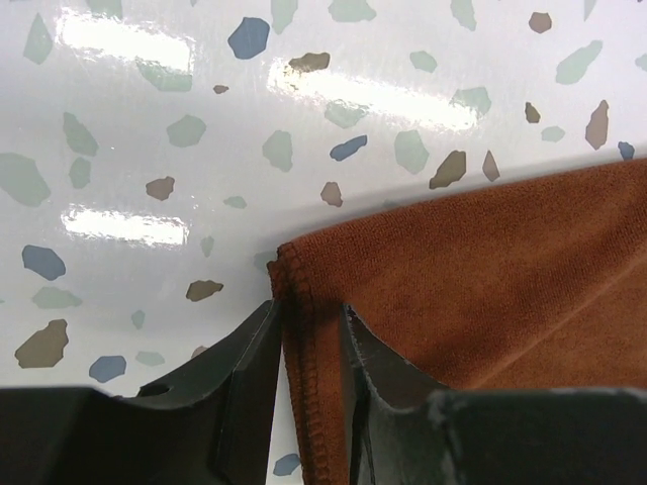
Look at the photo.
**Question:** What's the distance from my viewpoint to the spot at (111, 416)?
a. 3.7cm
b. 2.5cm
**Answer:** a. 3.7cm

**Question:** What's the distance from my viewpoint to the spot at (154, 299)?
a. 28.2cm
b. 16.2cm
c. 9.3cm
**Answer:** b. 16.2cm

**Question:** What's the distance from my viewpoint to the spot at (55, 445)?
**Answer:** 3.1cm

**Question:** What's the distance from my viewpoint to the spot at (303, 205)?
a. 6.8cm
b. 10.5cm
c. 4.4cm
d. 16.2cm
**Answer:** d. 16.2cm

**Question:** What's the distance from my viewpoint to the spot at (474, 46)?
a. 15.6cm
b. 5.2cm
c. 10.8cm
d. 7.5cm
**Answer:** a. 15.6cm

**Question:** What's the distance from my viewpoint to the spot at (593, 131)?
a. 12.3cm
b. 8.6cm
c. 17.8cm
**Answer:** c. 17.8cm

